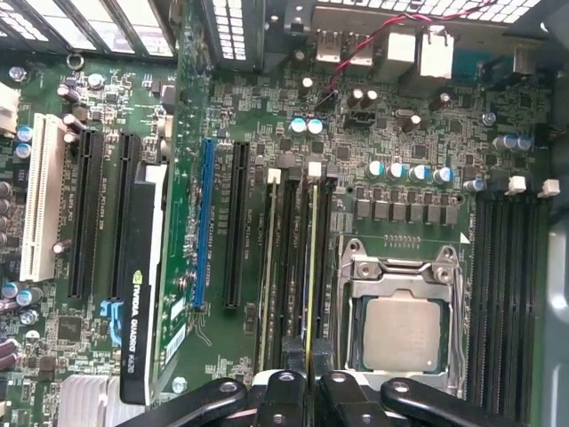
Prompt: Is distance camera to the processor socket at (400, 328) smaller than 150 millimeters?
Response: no

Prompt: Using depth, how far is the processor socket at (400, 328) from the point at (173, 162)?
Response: 150 millimeters

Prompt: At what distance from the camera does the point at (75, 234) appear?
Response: 183 millimeters

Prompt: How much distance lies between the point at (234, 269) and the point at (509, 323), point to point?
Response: 163 millimeters

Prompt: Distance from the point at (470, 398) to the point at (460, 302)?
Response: 57 millimeters

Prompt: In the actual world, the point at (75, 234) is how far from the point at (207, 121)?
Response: 93 millimeters

